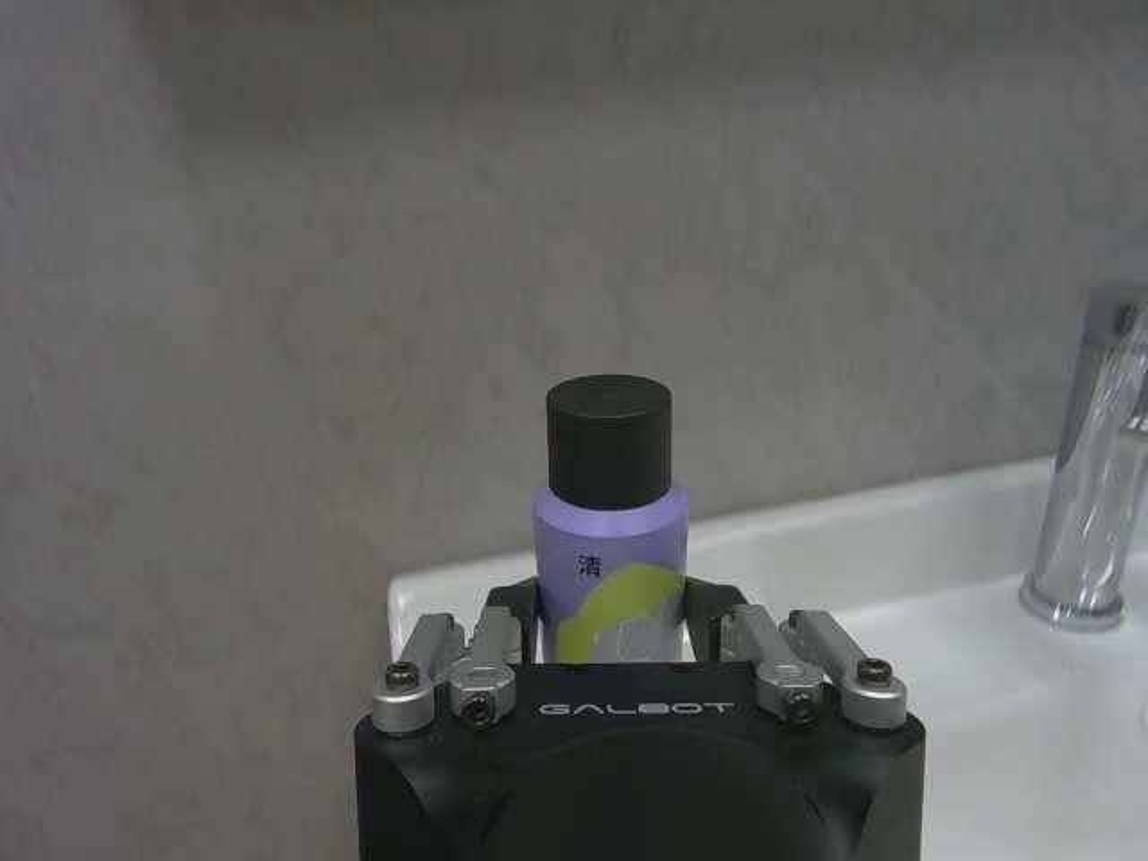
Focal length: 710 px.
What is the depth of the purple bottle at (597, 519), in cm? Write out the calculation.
True size ~ 4.1 cm
Endpoints: (535, 519), (687, 519)
Apparent size = 687 - 535 = 152 px
Depth = focal length * true size / apparent size = 710 * 4.1 / 152 = 19.2 cm
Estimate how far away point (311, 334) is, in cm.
36.6
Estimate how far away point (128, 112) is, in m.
0.323
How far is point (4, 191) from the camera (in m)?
0.325
